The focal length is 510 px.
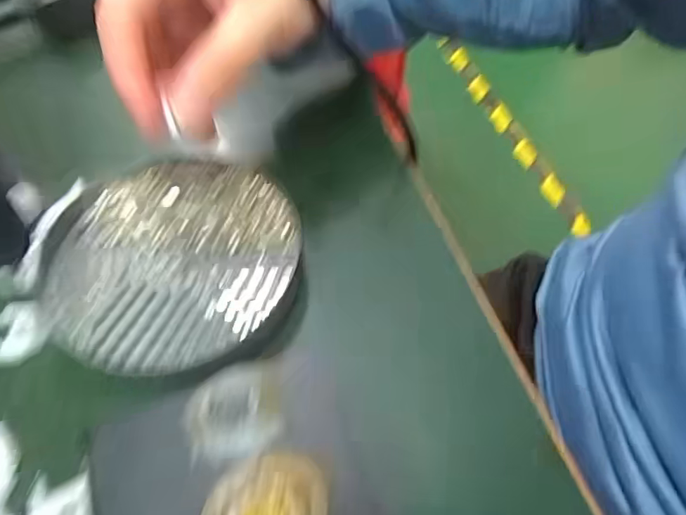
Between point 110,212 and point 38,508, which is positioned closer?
point 38,508

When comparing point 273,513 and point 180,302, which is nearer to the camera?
point 273,513

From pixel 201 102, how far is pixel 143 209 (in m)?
0.070

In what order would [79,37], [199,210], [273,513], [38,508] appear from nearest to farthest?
[273,513], [38,508], [199,210], [79,37]

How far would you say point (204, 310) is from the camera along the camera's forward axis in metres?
0.226

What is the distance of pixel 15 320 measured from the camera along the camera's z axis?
0.733 feet

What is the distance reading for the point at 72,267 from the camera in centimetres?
23.6

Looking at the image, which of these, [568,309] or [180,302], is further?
[568,309]

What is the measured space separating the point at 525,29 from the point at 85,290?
1.024ft

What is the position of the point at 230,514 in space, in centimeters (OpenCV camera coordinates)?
(-3.6, 8.2, 16.2)

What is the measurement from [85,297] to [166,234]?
0.148 ft

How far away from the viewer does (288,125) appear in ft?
1.034

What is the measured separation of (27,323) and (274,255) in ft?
0.366

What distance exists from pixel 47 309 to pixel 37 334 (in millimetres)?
12

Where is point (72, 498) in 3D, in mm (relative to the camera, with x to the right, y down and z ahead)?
(-98, 87, 184)

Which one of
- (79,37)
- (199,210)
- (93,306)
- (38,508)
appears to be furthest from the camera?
(79,37)

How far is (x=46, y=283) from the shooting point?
232 millimetres

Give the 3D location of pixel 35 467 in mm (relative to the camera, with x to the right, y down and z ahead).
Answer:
(-117, 80, 193)

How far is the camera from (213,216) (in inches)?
9.72

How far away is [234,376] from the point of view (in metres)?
0.195

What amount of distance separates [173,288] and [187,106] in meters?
0.080

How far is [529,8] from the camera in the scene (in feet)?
1.091

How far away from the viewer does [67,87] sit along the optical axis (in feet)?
1.280
